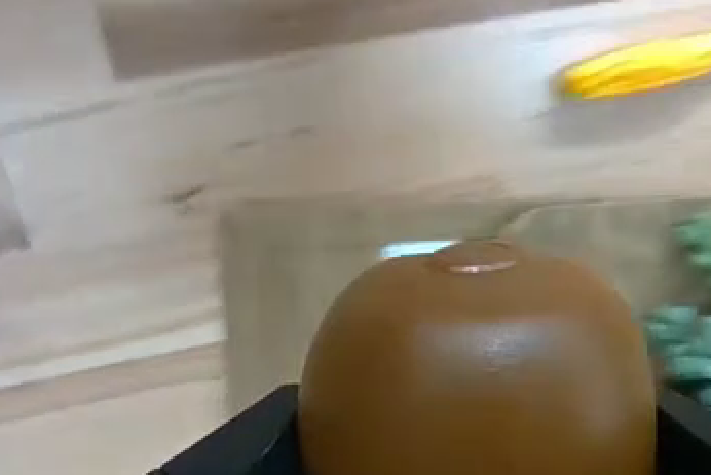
The straight-line distance between the gripper tips and the brown ball at (475, 441) is 0.03m.
